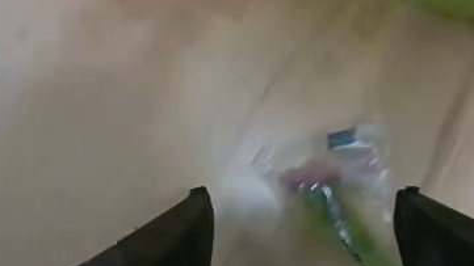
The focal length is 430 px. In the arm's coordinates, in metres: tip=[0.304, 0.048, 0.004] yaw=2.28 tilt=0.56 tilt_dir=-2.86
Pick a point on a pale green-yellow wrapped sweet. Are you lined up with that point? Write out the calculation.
Pale green-yellow wrapped sweet: at (336, 202)
Where the gripper would land: (291, 207)
Gap right in the picture ≈ 0.014 m
Gap up in the picture ≈ 0.001 m
Picture right, in the arm's axes = (cos(yaw), sin(yaw)) = (cos(2.28), sin(2.28)) = (-0.651, 0.759)
Picture up, in the arm's axes = (-sin(yaw), cos(yaw)) = (-0.759, -0.651)
Move = gap right * picture right + gap up * picture up = 0.014 * (-0.651, 0.759) + 0.001 * (-0.759, -0.651) = (-0.010, 0.010) m
Goal = tip + move = (0.304, 0.048) + (-0.010, 0.010) = (0.294, 0.058) m
Length of the move = sqrt((-0.010)^2 + 0.010^2) = 0.014 m
Lined up (within 0.02 m)? 0.014 < 0.02, so yes
